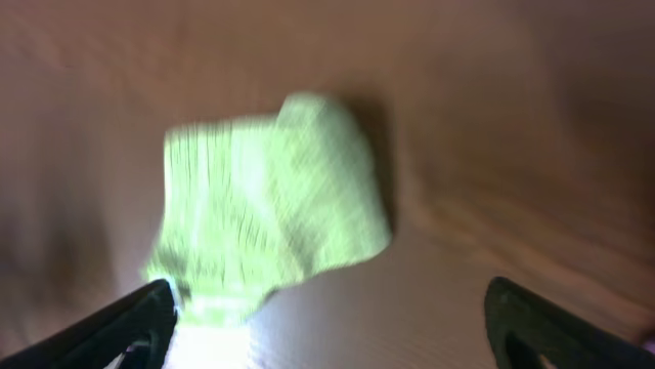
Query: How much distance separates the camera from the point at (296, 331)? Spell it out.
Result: twenty-six centimetres
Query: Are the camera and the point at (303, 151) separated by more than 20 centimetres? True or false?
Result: true
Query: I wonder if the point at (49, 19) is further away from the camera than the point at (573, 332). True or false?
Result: true
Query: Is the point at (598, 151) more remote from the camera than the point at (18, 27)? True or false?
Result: false
